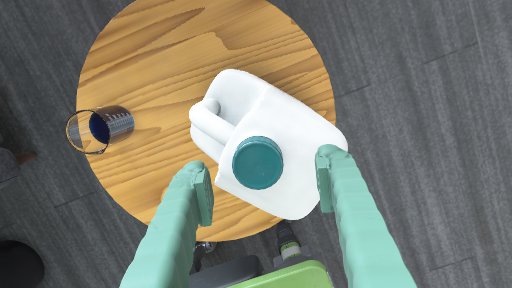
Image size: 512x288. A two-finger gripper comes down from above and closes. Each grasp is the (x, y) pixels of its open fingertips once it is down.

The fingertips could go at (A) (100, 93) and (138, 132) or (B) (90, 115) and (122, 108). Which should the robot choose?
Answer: B

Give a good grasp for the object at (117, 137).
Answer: [[107, 103], [117, 149]]

